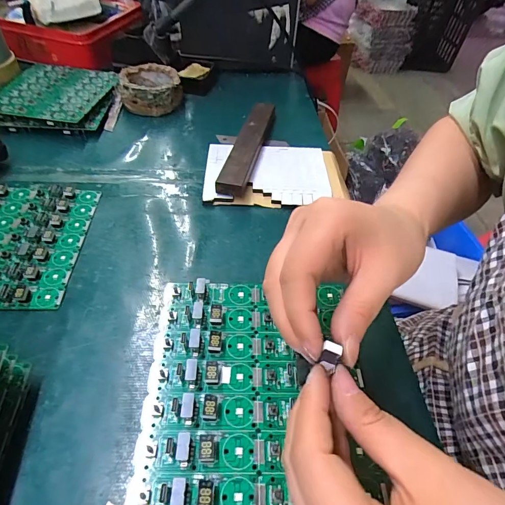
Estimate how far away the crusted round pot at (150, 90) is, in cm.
51.9
